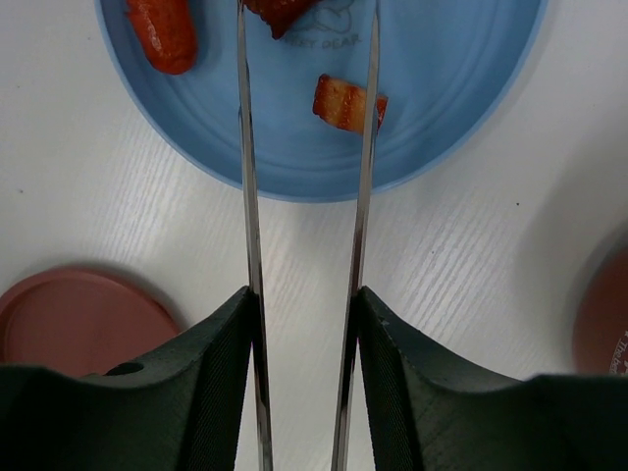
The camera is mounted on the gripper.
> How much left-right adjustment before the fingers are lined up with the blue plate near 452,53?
right 2.8 in
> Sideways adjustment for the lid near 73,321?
left 5.9 in
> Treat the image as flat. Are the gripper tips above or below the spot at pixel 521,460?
above
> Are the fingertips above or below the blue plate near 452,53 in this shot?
below
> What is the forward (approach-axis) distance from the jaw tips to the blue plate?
~4.2 in
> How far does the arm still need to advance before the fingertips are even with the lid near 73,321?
~1.4 in
